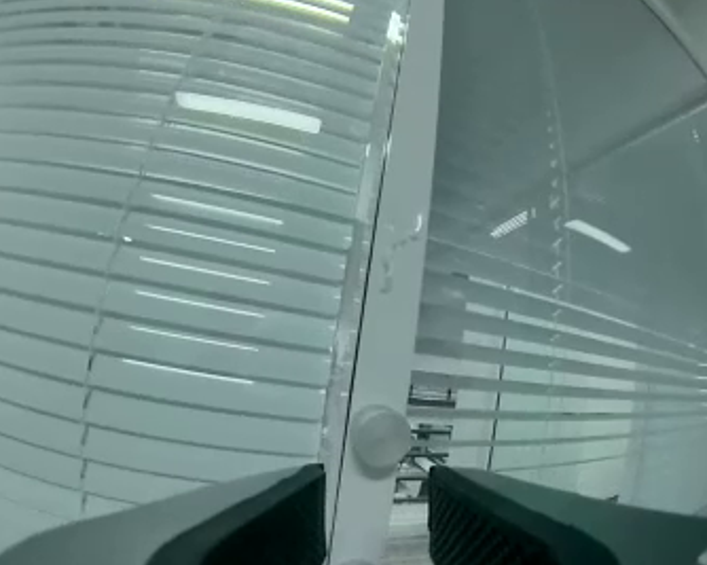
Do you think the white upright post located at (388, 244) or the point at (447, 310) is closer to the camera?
the white upright post located at (388, 244)
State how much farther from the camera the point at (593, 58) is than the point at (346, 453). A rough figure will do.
21 cm
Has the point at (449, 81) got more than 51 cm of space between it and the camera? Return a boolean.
false
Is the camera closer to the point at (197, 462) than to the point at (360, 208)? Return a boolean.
true
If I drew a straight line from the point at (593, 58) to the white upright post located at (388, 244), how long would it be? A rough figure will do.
50 cm
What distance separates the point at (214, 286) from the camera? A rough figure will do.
17 cm
